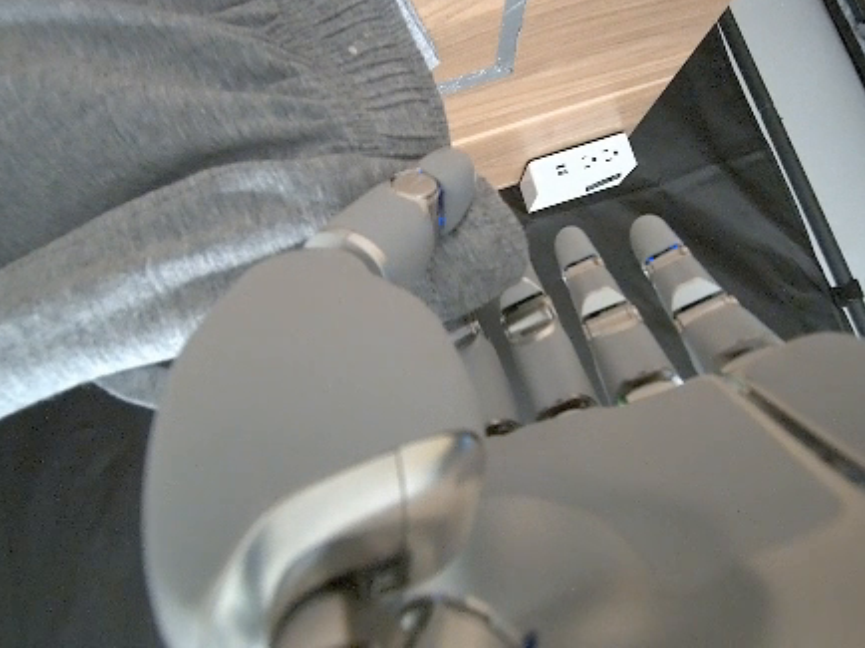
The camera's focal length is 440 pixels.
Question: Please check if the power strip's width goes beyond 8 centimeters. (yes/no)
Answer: no

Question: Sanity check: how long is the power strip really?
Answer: around 15.1 centimeters

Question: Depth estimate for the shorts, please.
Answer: around 13.1 centimeters

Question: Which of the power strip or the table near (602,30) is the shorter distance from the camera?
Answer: the table

